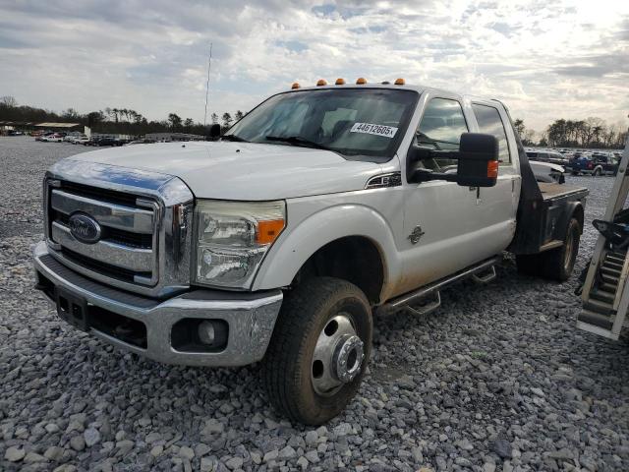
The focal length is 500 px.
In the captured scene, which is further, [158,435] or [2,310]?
[2,310]

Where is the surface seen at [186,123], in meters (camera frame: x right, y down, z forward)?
(-6.28, -5.51, 24.47)

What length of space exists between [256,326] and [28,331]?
8.06 ft

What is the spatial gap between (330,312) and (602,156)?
35504 millimetres

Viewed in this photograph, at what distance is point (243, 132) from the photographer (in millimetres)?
4113

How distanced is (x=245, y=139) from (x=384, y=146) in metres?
1.23

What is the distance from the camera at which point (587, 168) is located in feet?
98.3

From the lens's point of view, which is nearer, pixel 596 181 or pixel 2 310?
pixel 2 310

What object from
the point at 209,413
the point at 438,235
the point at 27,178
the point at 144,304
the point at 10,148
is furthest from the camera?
the point at 10,148

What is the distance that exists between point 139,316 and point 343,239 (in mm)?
1214

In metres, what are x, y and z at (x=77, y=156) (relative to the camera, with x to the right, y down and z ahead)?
(-1.45, -0.48, 3.05)

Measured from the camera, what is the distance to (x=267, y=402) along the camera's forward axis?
3.02 m

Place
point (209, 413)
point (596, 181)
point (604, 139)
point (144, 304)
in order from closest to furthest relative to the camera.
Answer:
1. point (144, 304)
2. point (209, 413)
3. point (596, 181)
4. point (604, 139)

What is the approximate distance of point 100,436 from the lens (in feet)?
8.74

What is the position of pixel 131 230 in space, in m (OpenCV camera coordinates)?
(-0.89, -0.03, 2.41)

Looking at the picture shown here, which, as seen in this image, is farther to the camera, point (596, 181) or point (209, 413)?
point (596, 181)

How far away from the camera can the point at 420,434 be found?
2.81 m

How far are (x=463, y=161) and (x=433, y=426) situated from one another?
1.55 meters

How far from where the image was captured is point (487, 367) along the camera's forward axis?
3652 millimetres

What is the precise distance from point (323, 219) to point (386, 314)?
3.47 ft

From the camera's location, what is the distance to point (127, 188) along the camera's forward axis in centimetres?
240

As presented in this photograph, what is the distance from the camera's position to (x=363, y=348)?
9.84 feet

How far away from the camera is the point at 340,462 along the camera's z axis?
2545mm
